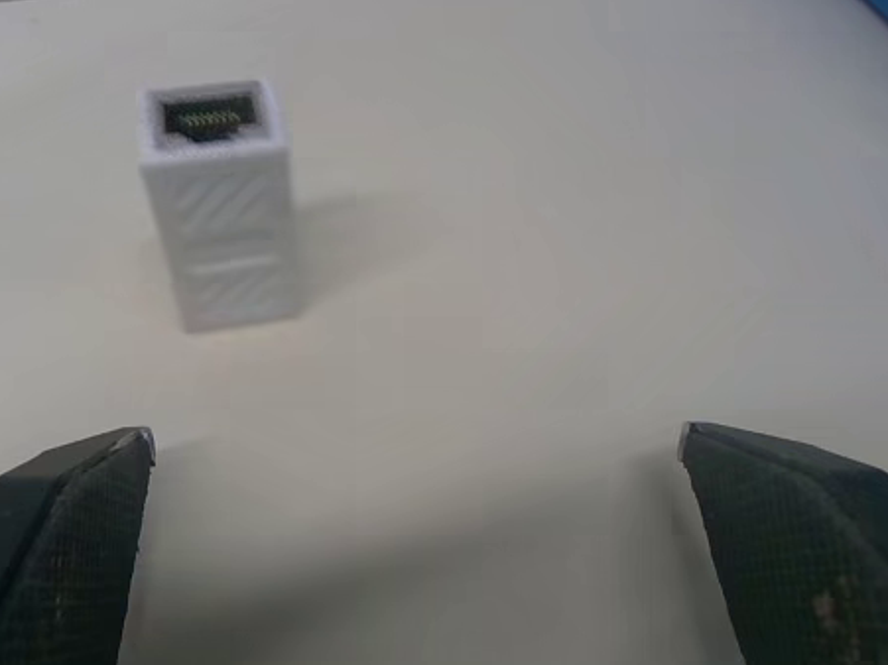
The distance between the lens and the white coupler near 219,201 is 10.0 centimetres.
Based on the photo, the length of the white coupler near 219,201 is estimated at 3.4 centimetres.
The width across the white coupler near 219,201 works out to 1.8 centimetres.
